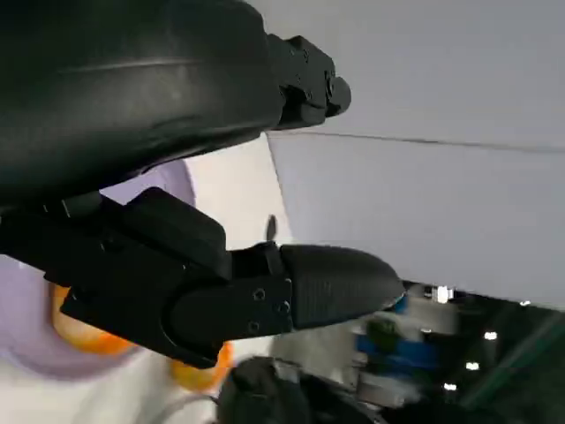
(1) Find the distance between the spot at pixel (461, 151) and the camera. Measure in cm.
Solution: 45.7 centimeters.
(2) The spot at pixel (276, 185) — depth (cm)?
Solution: 62.4 centimeters.
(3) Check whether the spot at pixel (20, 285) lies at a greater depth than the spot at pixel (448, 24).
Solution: No.
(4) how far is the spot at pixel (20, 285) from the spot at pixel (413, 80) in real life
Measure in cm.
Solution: 42.5 centimeters.
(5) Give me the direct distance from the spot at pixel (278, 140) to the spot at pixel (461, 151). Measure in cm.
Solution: 26.3 centimeters.
